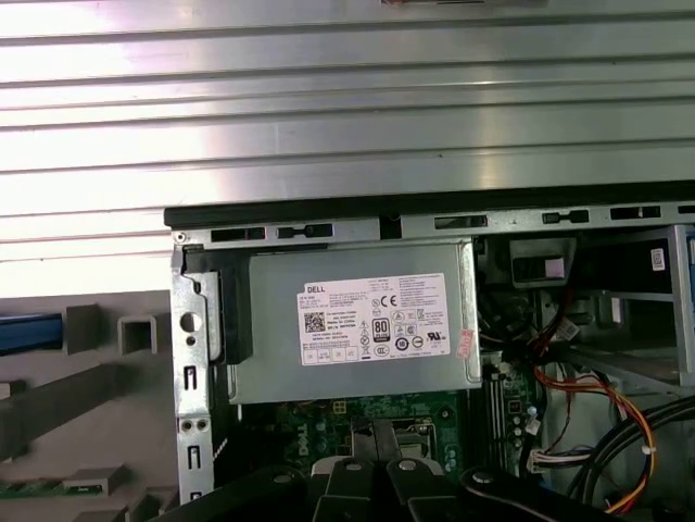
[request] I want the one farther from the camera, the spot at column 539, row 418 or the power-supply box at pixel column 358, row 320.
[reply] The spot at column 539, row 418
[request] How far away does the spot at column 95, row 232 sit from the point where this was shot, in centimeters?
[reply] 37.9 centimeters
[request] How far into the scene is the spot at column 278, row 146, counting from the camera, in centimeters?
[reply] 38.5 centimeters
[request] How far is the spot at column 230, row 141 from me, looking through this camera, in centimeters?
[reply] 38.4 centimeters
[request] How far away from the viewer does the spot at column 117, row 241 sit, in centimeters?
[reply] 37.9 centimeters
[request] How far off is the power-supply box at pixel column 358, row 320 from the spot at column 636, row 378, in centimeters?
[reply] 17.7 centimeters
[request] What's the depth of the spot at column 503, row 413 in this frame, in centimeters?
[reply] 35.7 centimeters
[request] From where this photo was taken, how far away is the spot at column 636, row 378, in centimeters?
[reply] 25.7 centimeters
